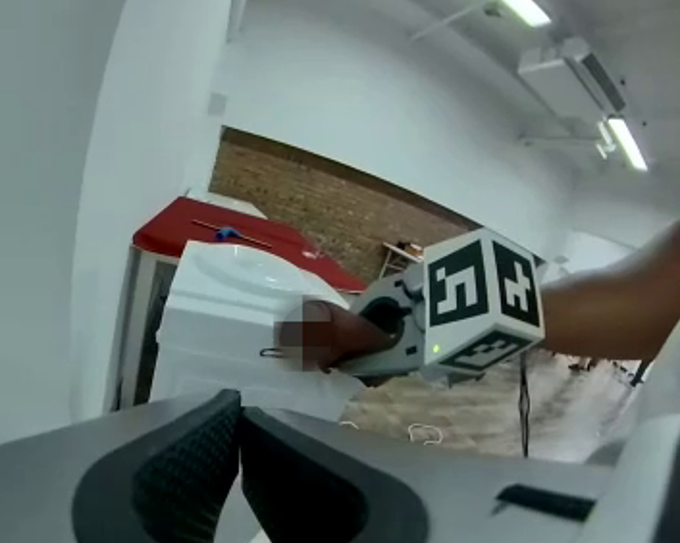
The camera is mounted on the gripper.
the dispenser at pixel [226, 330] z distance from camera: 11.5 in
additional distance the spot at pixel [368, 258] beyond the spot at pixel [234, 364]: 130.3 in
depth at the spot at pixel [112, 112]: 12.0 in
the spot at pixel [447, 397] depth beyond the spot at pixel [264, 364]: 76.5 in
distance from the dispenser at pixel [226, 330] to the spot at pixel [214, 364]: 1.9 in
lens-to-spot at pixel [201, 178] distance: 94.5 in
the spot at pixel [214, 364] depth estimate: 11.9 in
